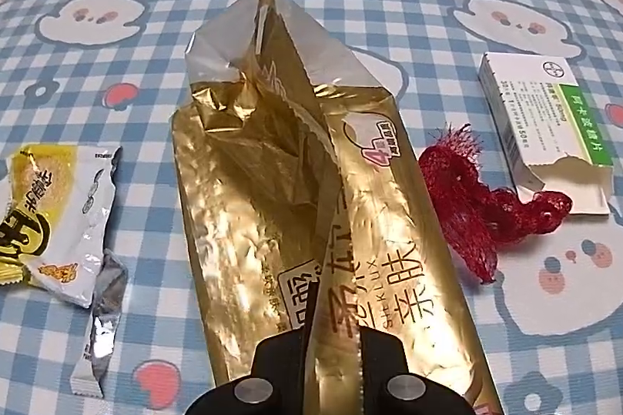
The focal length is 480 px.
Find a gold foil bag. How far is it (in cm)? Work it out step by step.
Position in the image: (301, 185)
Opposite edges: (207, 340), (461, 294)
Size in the image = √((461 - 207)² + (340 - 294)²) = 258 px
Physical size ≈ 7.9 cm
Distance = focal length · physical size / size in the image = 480 · 7.9 / 258 = 14.7 cm
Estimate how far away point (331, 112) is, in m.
0.17
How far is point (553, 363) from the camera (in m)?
0.20
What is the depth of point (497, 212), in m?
0.21
